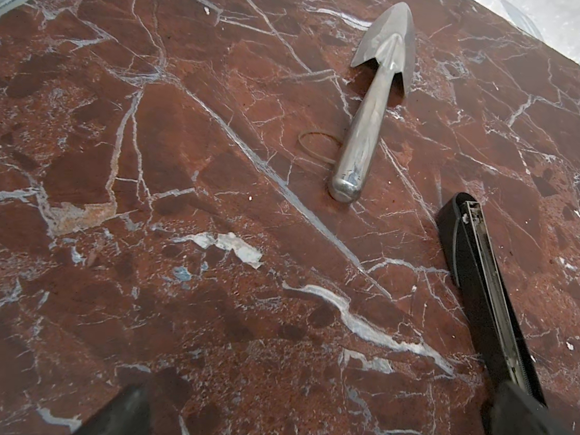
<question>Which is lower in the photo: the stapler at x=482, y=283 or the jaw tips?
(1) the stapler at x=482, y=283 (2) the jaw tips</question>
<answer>2</answer>
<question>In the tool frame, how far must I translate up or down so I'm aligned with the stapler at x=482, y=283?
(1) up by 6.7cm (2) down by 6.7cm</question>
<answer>2</answer>
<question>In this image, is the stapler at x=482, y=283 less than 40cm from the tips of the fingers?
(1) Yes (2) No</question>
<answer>1</answer>
